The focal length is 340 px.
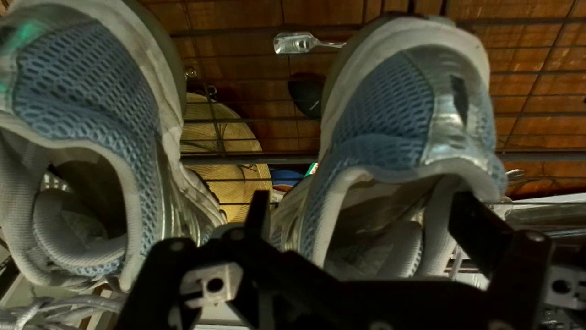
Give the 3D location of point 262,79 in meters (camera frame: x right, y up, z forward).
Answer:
(-0.054, 0.142, 0.551)

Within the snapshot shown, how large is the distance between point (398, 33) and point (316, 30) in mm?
351

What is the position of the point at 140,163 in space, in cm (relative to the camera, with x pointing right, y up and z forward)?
(-7.2, 0.1, 15.7)

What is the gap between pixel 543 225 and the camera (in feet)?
2.346

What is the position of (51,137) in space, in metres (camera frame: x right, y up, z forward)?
(-0.086, 0.010, 0.118)

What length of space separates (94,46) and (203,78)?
1.410 ft

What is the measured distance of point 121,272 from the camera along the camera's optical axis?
0.165 m

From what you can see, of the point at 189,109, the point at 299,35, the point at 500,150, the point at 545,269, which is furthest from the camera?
the point at 500,150

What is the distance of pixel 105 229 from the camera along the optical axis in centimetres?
20.5

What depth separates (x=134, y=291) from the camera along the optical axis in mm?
87

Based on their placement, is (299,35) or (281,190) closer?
(299,35)

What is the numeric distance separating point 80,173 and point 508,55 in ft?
1.894

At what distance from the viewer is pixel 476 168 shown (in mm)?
123

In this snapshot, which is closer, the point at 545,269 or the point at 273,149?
the point at 545,269

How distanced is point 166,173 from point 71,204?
0.186 ft

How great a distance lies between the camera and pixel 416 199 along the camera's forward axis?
0.210 meters

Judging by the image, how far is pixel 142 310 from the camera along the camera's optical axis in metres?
0.081

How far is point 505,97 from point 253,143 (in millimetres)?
431

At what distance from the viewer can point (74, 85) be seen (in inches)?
5.13

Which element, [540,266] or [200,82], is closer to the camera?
[540,266]

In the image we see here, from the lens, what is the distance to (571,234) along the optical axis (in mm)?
707

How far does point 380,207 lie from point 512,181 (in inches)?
23.83

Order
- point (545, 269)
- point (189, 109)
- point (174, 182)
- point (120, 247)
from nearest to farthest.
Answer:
point (545, 269) < point (120, 247) < point (174, 182) < point (189, 109)
